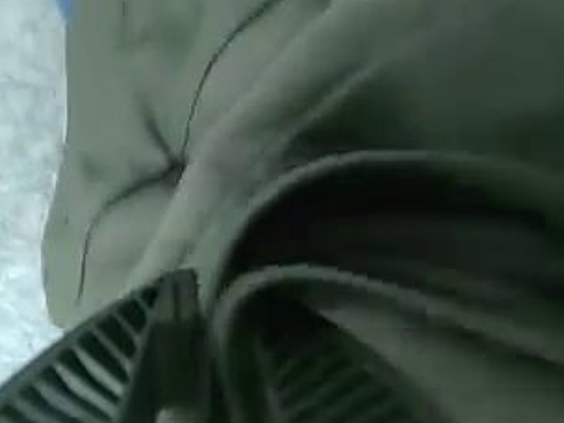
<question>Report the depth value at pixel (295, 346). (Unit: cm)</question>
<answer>11.4cm.</answer>
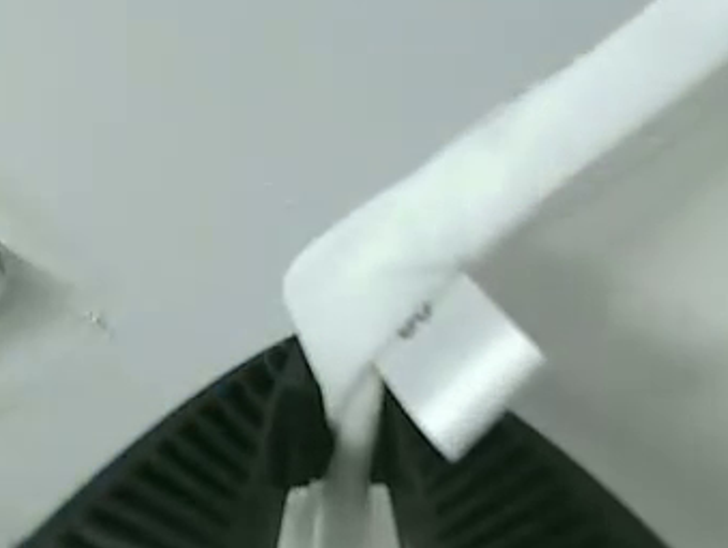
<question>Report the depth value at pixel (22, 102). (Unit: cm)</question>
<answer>55.4cm.</answer>
